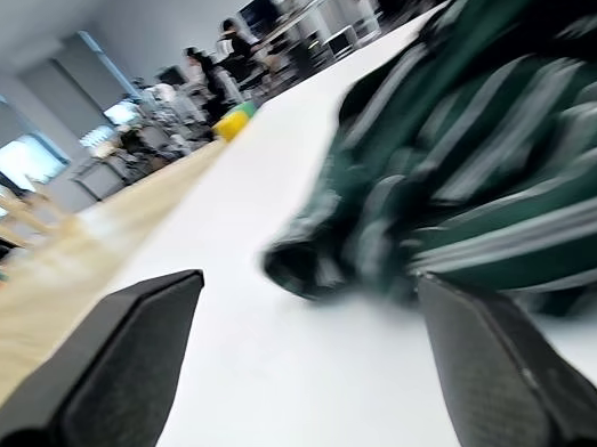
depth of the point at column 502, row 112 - 14.9 centimeters
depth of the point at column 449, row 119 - 16.1 centimeters
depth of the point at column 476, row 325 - 6.5 centimeters
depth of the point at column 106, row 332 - 6.0 centimeters
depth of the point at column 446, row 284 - 8.2 centimeters
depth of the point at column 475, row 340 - 6.6 centimeters
